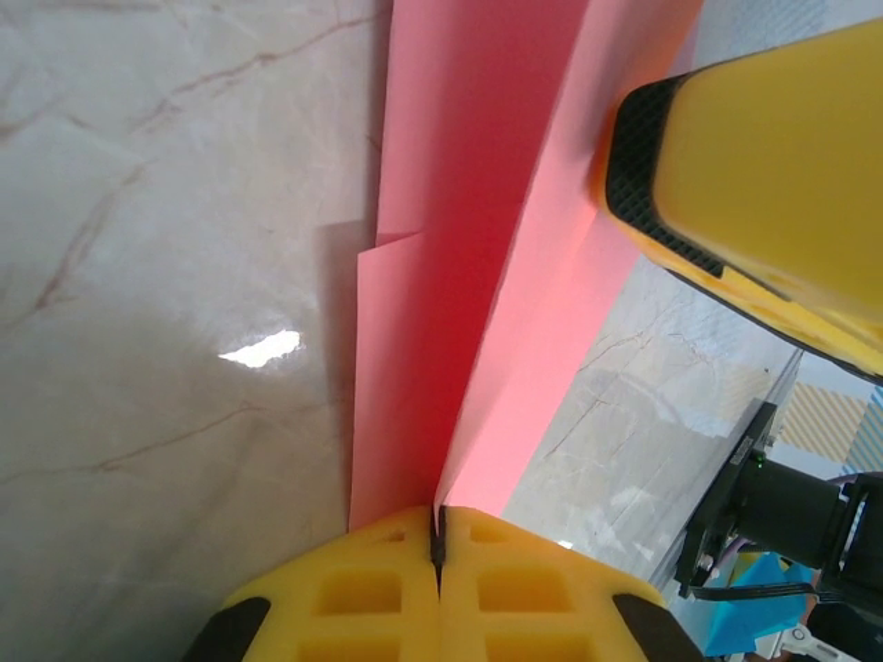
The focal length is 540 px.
Question: Using the camera on the wrist, should the hand be nudged up or down to point right at the paper plane @ (455, 250)?
Answer: Up

Question: teleop check: sideways distance from claw to the paper plane @ (455, 250) in cm?
Answer: Right: 0.2 centimetres

